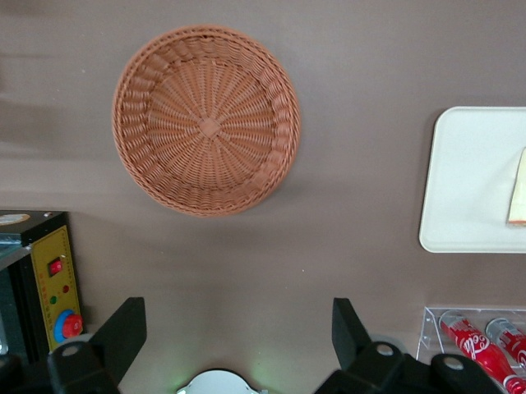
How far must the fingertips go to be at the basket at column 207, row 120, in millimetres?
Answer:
426
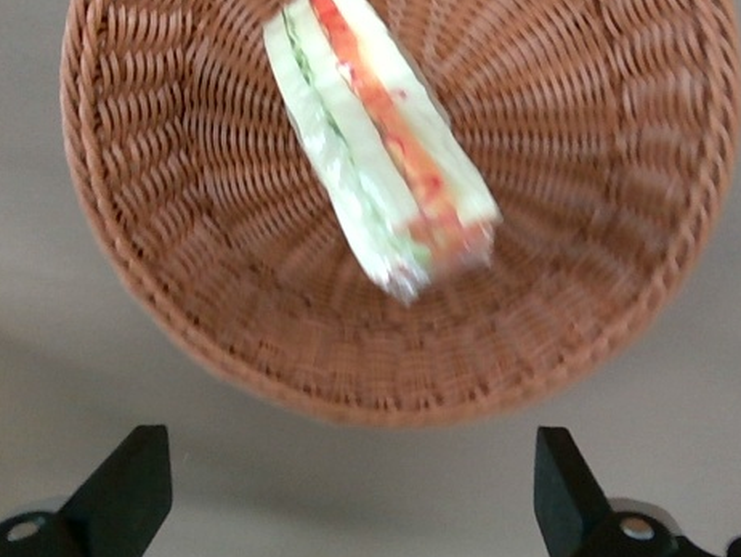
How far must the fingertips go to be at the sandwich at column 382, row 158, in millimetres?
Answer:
98
